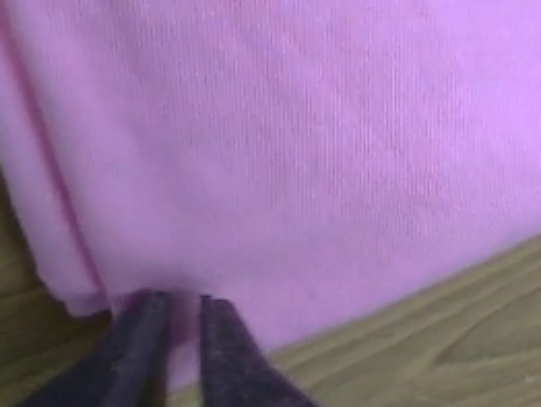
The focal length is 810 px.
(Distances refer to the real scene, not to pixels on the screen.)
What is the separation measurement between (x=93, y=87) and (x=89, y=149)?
0.035ft

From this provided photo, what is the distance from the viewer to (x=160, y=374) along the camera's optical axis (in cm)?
13.3

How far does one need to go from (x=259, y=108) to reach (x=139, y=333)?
0.05 meters

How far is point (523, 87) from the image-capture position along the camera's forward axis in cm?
17.5

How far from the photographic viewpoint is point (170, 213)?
14.6cm

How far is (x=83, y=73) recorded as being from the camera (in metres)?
0.13

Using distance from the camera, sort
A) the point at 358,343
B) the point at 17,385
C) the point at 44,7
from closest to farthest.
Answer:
the point at 44,7
the point at 17,385
the point at 358,343

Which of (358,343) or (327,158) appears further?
(358,343)

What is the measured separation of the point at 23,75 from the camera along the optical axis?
0.13 m

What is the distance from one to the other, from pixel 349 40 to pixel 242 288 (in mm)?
51

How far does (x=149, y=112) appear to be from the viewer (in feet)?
0.46

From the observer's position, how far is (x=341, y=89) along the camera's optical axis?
155mm

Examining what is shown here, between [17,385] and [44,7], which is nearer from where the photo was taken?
[44,7]

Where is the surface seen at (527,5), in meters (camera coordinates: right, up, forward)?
(0.053, 0.041, 0.173)

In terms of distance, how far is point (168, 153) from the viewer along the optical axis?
5.63 inches

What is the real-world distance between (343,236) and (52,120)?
62 mm

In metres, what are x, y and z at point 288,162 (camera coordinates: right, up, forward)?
(0.003, 0.008, 0.153)

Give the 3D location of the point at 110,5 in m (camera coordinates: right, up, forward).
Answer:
(-0.027, 0.033, 0.133)

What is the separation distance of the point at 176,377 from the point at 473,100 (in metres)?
0.08

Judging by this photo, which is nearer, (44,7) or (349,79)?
(44,7)

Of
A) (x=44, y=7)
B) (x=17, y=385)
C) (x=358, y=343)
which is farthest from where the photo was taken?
(x=358, y=343)

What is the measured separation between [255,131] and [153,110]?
0.064ft

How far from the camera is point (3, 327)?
145 millimetres
